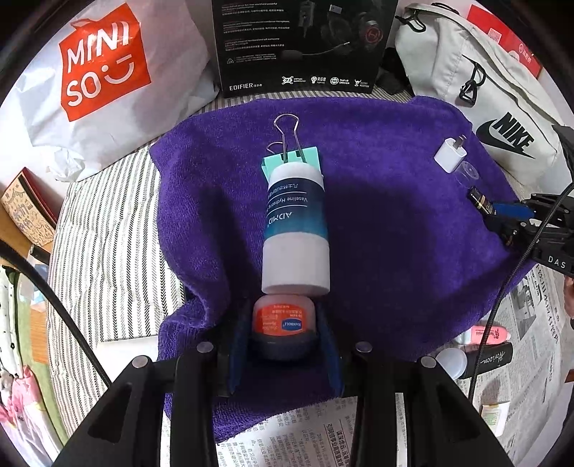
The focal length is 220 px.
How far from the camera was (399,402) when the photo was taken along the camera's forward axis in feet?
0.352

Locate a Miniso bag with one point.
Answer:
[104,61]

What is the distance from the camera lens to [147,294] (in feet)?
0.434

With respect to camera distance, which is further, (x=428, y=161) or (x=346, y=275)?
(x=428, y=161)

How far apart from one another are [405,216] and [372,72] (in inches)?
8.78

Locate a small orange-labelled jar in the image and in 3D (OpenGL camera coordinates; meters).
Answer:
(283,323), at (0.000, -0.036, -0.103)

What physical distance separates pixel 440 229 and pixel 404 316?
8.6 cm

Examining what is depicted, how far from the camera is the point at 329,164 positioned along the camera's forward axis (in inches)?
6.73

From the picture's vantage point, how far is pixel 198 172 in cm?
13.6

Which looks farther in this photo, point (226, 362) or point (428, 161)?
point (428, 161)

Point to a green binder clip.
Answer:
(291,158)

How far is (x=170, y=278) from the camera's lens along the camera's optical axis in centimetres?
13.8

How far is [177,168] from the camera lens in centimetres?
12.9

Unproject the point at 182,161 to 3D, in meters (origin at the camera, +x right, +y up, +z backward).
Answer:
(-0.070, 0.061, -0.132)

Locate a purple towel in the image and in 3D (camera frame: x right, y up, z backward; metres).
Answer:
[395, 223], at (0.085, 0.020, -0.152)

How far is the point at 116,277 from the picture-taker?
13.5cm

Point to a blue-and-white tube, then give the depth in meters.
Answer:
(296, 230), 0.108 meters

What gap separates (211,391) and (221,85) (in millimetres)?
285

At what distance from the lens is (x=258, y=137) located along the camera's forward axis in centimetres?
16.8

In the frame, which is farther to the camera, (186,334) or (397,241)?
(397,241)

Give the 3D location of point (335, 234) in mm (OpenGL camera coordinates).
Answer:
(35, 10, -146)

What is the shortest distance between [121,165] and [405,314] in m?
0.297

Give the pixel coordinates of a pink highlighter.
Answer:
(494, 334)
